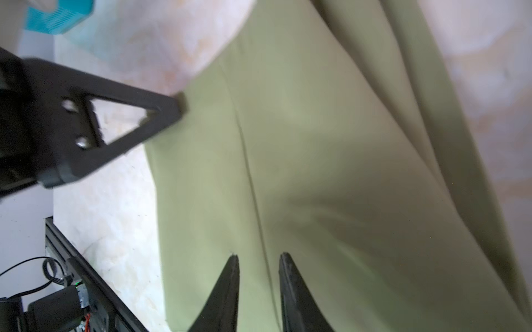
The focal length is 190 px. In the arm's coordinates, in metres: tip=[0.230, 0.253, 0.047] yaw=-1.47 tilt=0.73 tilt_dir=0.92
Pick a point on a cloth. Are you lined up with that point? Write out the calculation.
Cloth: pixel (316, 144)
Spot straight below the gripper: (287, 245)
Offset right in the image ≈ 0.020 m
Offset up in the image ≈ 0.060 m
Image right, in the arm's axes = (cos(yaw), sin(yaw)) = (cos(-1.47), sin(-1.47)) = (0.101, -0.995)
Image up, in the arm's axes = (-sin(yaw), cos(yaw)) = (0.995, 0.101)
Move = offset right * image right + offset up * image up = 0.020 * (0.101, -0.995) + 0.060 * (0.995, 0.101) = (0.062, -0.014) m
New position = tip + move = (0.230, 0.253) + (0.062, -0.014) = (0.292, 0.239) m
Distance to move = sqrt(0.062^2 + (-0.014)^2) = 0.064 m
Lined up (within 0.02 m)? 0.064 >= 0.02, so no
